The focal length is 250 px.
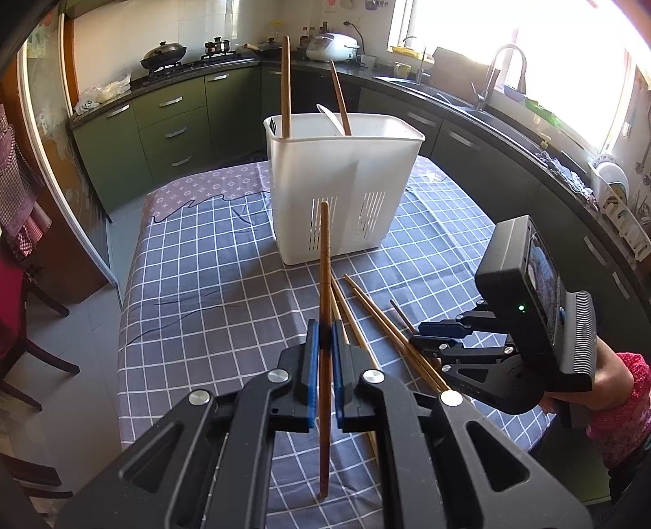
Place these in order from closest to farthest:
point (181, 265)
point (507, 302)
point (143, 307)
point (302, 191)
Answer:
point (507, 302) → point (302, 191) → point (143, 307) → point (181, 265)

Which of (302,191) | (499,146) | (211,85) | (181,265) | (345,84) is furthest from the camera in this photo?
(211,85)

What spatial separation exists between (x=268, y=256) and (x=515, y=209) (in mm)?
822

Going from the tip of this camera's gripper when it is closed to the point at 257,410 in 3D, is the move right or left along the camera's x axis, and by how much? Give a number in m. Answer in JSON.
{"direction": "left", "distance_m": 0.019}

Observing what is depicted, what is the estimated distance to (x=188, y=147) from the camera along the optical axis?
136.0 cm

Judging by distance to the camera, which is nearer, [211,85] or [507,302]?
[507,302]

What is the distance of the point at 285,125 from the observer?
160 millimetres

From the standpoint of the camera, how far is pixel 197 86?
1.08 m

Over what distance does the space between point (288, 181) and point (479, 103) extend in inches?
48.09

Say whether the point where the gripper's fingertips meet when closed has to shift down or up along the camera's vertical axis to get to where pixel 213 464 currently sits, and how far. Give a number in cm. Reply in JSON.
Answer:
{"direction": "down", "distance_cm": 2.4}

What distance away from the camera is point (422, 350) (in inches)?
8.94

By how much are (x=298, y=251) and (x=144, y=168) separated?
1.59 m

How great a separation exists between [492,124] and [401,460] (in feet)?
4.27

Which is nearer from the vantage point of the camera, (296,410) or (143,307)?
(296,410)

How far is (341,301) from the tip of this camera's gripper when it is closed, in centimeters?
13.7

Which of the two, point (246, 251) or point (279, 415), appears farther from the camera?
point (246, 251)

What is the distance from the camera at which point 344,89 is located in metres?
0.94

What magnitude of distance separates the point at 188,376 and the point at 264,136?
190.9 cm

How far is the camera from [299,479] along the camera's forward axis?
155mm

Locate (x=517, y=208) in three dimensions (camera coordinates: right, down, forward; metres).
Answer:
(0.657, -0.197, 0.644)

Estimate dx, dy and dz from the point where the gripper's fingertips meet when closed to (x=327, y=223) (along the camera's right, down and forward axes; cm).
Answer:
(0.3, -6.0, 1.7)

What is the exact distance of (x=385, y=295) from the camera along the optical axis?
28.0 cm

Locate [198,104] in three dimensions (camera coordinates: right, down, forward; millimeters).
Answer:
(-780, -1012, 1181)

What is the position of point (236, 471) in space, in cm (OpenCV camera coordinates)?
(-2.0, 4.6, 4.0)

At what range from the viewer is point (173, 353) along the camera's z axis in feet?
0.70

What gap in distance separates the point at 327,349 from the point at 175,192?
0.40m

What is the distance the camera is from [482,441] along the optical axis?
0.05 metres
